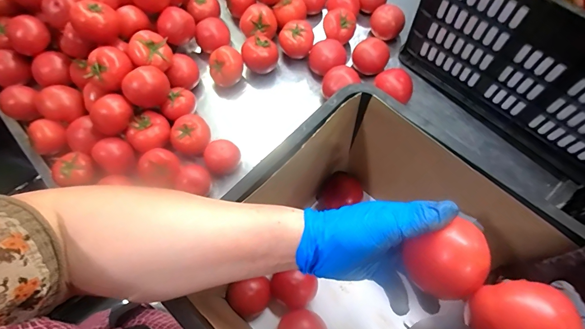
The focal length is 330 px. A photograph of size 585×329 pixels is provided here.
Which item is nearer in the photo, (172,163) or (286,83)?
(172,163)

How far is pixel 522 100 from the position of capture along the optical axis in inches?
23.79

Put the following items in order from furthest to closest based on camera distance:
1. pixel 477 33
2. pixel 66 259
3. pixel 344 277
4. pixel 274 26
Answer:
1. pixel 274 26
2. pixel 477 33
3. pixel 344 277
4. pixel 66 259

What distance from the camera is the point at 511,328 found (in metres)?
0.232

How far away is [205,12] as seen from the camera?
2.393 ft

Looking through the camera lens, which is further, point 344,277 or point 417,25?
point 417,25

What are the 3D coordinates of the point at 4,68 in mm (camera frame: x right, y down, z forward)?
(-577, -193, 666)

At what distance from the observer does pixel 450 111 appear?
0.705 m

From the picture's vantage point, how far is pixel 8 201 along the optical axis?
24.7 cm

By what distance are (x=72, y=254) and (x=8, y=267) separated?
4.5 centimetres

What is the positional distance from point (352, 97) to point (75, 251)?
0.318 m

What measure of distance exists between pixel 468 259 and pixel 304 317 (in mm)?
301

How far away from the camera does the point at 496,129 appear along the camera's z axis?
0.680 m

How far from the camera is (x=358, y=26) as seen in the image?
0.775m

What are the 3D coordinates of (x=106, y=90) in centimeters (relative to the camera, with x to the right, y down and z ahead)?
(-33.7, -13.4, 60.4)

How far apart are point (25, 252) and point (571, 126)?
75.0cm

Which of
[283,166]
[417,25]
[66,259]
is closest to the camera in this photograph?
[66,259]

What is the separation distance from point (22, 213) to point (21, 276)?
5.2cm

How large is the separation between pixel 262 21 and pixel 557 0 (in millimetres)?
500

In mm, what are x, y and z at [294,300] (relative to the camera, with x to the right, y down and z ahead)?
(2, 204, 497)

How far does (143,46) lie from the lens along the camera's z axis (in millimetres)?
616

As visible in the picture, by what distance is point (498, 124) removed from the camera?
66.7 centimetres

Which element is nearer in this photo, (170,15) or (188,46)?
(170,15)
